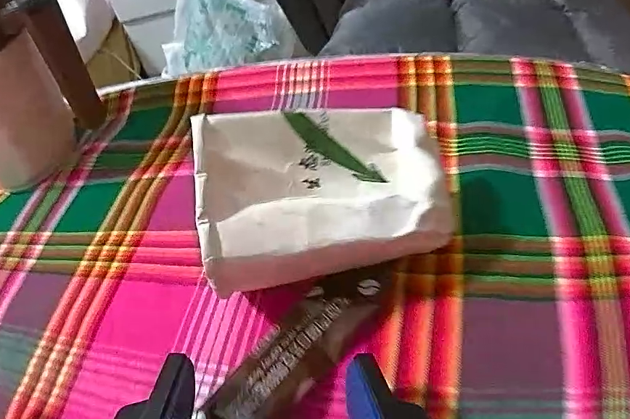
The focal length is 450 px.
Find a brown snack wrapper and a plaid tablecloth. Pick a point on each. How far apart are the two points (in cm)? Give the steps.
Brown snack wrapper: at (287, 357), depth ≈ 13.6 cm
Plaid tablecloth: at (565, 283), depth ≈ 13.6 cm
Gap in the image plane ≈ 10.5 cm
Depth gap = 13.6 - 13.6 = 0.0 cm
Distance = √(gap in the image plane² + depth gap²) = √(10.5² + 0.0²) = 10.5 cm
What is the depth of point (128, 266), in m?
0.20
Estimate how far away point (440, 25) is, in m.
0.38
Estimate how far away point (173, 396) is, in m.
0.10
